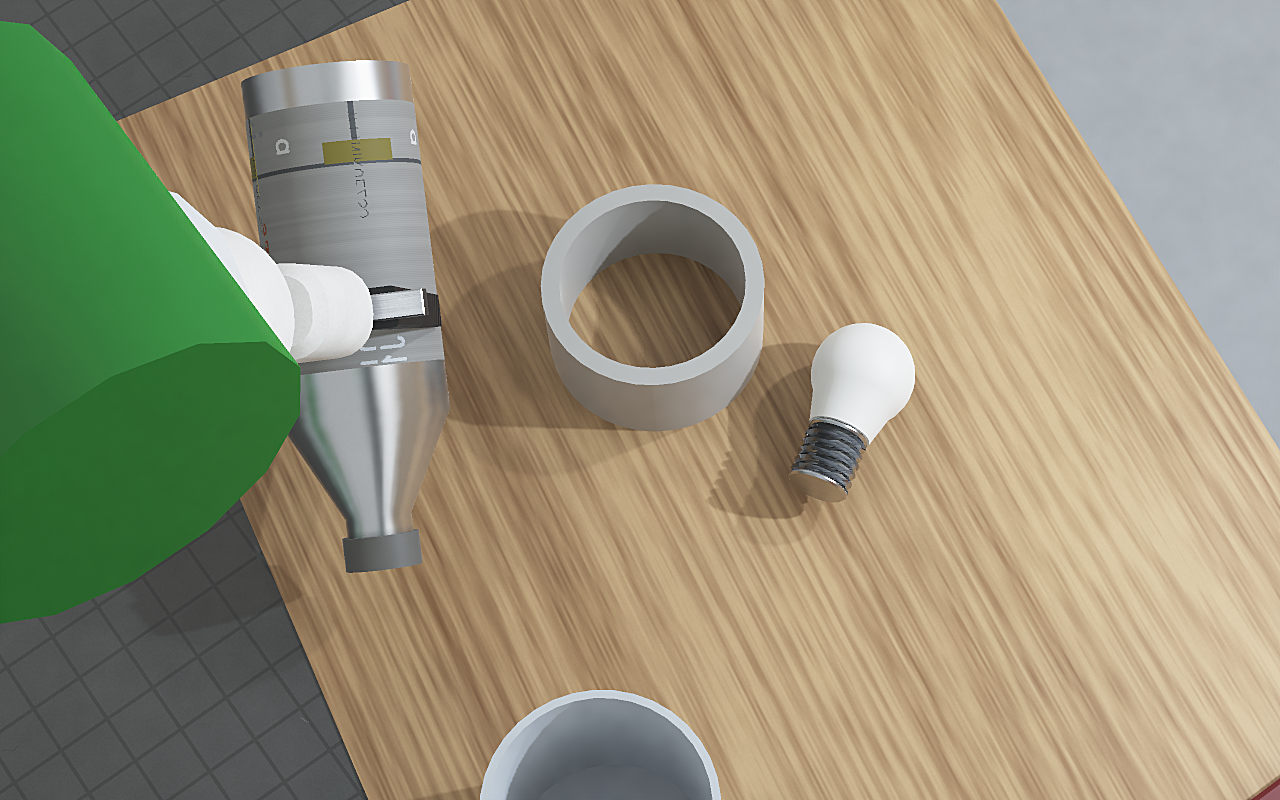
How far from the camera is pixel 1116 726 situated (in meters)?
0.925

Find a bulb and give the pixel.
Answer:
(850,405)

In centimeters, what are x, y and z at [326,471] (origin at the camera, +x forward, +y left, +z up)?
(90.3, 12.0, -2.7)

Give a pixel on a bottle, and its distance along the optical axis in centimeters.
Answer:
[374, 228], 89.0 centimeters

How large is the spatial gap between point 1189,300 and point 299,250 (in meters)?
1.075

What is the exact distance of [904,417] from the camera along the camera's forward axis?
0.981 m

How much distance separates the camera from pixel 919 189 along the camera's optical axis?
1.023 meters

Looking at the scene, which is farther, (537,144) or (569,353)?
(537,144)

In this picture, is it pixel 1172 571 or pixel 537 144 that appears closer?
pixel 1172 571

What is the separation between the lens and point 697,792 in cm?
88.9

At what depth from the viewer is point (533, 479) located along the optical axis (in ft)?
3.202

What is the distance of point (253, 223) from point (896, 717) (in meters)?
0.353

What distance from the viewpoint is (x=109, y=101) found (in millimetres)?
1058

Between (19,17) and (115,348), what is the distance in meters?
0.560

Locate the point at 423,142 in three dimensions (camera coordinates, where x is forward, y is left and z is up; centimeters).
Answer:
(104.2, 9.6, 11.4)

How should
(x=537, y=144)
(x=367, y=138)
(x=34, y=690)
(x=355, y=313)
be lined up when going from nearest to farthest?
(x=355, y=313)
(x=367, y=138)
(x=34, y=690)
(x=537, y=144)

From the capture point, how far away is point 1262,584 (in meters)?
0.946

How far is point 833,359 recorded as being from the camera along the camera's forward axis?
950mm

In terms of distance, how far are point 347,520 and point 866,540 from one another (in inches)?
8.33
